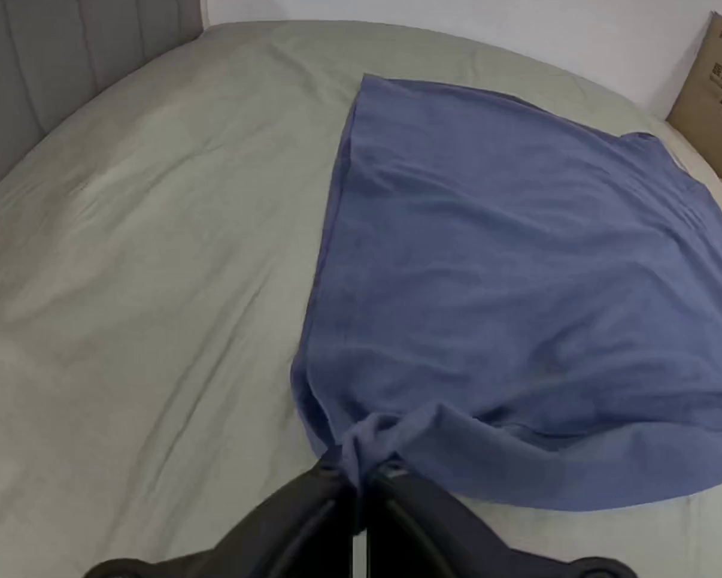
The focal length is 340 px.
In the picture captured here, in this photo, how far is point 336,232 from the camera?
8.51 inches

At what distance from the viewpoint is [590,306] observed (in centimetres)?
19.4

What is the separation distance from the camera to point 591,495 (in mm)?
128

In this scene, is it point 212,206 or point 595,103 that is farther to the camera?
point 595,103

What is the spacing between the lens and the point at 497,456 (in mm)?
136

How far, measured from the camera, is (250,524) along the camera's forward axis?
2.43 inches

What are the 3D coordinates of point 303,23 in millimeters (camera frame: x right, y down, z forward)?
(-145, -686, 699)

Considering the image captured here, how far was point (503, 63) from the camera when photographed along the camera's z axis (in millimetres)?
611

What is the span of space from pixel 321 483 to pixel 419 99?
16.49 inches

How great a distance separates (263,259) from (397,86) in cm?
32.5

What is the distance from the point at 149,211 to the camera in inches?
8.73

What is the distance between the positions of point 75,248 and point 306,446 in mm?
223

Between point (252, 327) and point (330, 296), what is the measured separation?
4.5 centimetres

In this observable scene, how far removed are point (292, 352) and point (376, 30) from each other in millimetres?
833

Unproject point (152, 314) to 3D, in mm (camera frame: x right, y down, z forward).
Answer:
(-118, 13, 170)

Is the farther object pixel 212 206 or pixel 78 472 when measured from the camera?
pixel 212 206

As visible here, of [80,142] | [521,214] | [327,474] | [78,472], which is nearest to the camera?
[327,474]

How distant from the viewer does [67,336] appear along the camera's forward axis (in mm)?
154

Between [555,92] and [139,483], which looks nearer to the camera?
[139,483]

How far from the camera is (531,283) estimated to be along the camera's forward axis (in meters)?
0.20

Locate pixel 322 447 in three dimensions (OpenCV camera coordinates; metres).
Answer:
(-0.017, 0.068, 0.135)

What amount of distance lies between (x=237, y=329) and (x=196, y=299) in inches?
1.32

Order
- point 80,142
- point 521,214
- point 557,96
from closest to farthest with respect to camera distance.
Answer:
point 521,214 → point 80,142 → point 557,96
